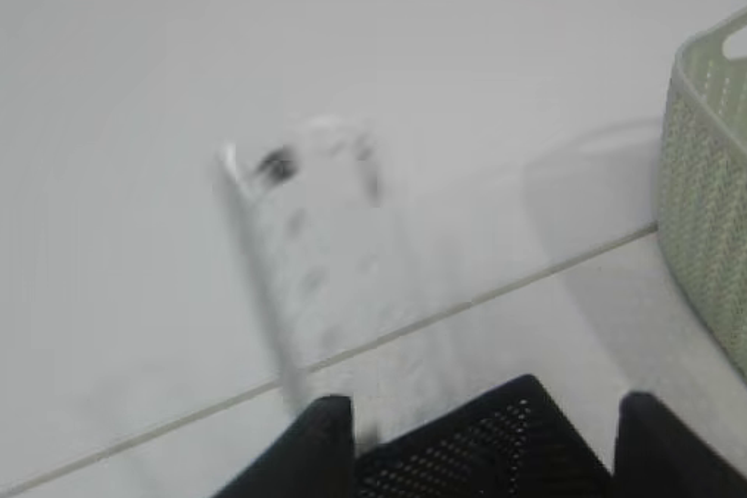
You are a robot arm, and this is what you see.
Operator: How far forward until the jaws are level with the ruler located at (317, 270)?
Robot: approximately 18.8 centimetres
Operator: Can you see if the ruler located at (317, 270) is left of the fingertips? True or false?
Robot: true
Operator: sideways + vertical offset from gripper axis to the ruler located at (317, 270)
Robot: left by 7.0 centimetres, down by 4.6 centimetres
